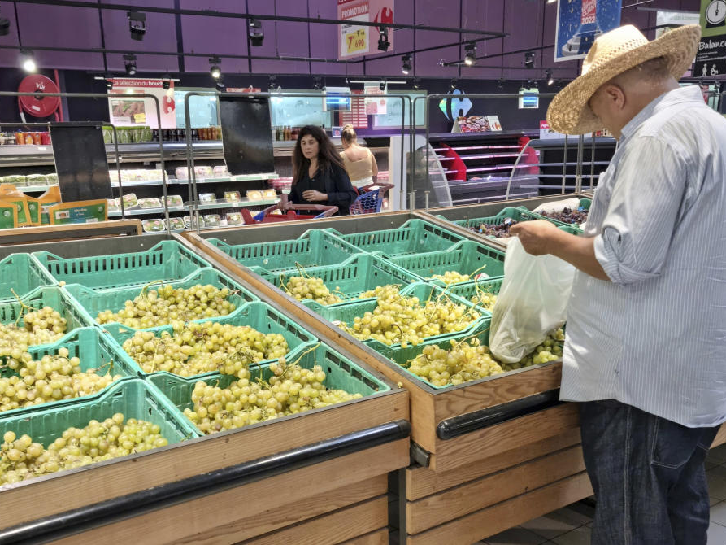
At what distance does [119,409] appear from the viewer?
200 centimetres

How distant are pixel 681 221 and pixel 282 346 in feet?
4.61

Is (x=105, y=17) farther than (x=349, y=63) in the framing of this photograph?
No

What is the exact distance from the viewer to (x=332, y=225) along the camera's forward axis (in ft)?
12.8

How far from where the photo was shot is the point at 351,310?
284cm

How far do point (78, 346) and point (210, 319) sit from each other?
0.50 m

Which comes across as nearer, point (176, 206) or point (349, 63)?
point (176, 206)

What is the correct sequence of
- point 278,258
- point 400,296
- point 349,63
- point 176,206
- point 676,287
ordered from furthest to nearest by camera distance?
point 349,63
point 176,206
point 278,258
point 400,296
point 676,287

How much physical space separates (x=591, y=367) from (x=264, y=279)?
5.17 feet

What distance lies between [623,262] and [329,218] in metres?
2.44

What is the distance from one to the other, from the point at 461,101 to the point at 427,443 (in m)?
16.8

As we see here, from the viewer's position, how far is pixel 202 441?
1647 millimetres

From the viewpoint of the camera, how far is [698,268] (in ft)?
5.63

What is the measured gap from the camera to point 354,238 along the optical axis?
12.5ft

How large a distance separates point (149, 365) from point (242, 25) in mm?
13584

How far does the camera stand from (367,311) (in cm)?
280

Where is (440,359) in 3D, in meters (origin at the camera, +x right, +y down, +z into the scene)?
(0.28, 0.31, 2.26)

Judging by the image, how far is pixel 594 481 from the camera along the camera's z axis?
2.10 metres

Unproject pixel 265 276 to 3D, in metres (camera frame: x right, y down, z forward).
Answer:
(-0.50, 0.02, 3.21)

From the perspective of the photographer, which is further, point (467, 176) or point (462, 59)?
point (462, 59)

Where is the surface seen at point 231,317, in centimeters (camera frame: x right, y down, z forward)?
(-54, 19, 260)

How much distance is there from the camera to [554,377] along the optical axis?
217cm

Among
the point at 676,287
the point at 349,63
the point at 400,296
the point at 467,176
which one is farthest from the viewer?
the point at 349,63
